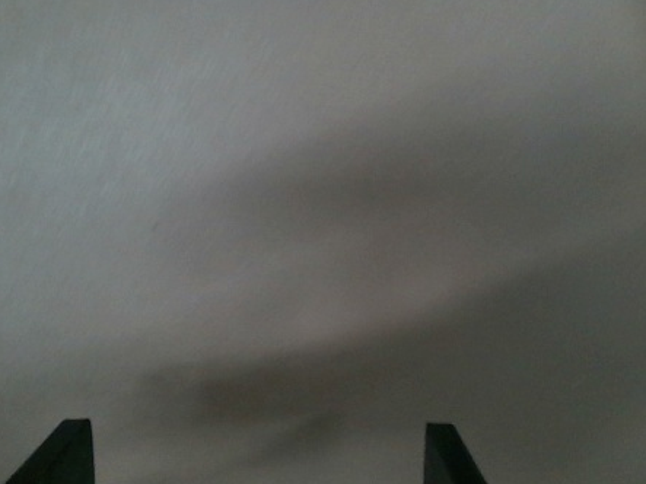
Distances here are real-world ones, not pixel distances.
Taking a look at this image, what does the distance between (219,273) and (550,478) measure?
0.440 feet

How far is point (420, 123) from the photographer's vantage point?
17.8cm

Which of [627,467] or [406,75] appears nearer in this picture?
[406,75]

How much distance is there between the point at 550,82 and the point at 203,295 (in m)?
0.13

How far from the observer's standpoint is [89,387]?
0.19 meters

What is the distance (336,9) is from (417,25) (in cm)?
2.6

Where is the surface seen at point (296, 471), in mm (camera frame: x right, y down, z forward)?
(-9, 79, 195)

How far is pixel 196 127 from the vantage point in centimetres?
17.6

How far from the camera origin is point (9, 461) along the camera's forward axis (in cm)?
19.1

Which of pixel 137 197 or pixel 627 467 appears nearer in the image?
pixel 137 197

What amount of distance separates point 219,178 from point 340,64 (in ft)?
0.17

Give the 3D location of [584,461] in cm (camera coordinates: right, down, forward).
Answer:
(9.0, 7.5, 19.8)

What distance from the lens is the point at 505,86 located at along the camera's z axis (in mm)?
177

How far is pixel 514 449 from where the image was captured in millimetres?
196

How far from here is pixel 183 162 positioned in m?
0.18

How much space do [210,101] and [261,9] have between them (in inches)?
1.27

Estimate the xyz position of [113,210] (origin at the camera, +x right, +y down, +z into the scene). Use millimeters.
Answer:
(-67, -10, 178)

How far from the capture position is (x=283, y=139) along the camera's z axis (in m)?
0.18

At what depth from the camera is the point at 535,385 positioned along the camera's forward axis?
0.19 meters

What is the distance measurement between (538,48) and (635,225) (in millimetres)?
65
